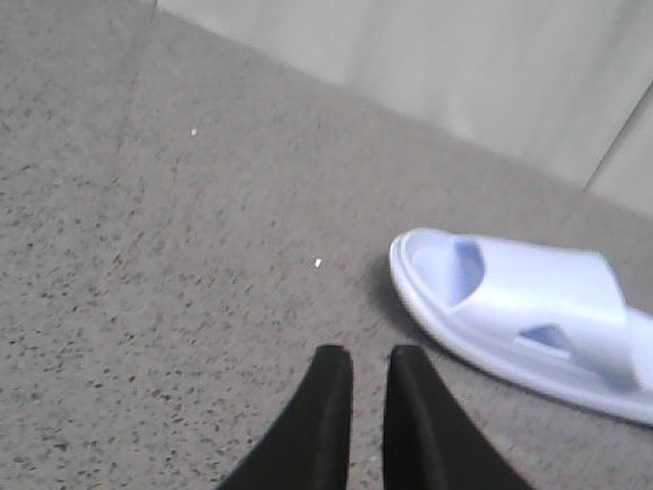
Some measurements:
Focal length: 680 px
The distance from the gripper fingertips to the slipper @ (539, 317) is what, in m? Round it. Close to 0.25 m.
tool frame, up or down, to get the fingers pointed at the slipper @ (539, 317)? The gripper should go down.
